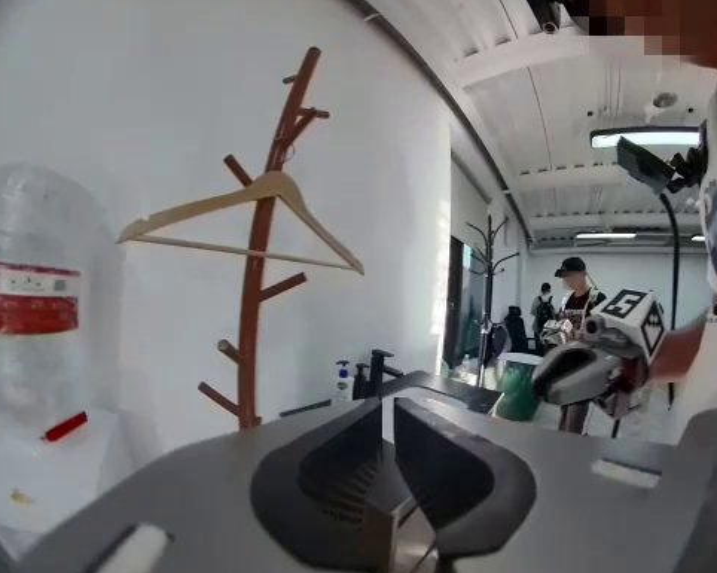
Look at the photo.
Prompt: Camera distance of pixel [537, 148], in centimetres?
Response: Around 172.2 cm

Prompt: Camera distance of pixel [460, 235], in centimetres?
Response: Around 203.0 cm

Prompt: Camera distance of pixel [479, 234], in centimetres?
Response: Around 239.5 cm

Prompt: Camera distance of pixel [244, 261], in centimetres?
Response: Around 60.9 cm

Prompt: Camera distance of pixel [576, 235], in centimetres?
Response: Around 295.7 cm

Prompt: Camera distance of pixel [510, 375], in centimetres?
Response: Around 165.7 cm

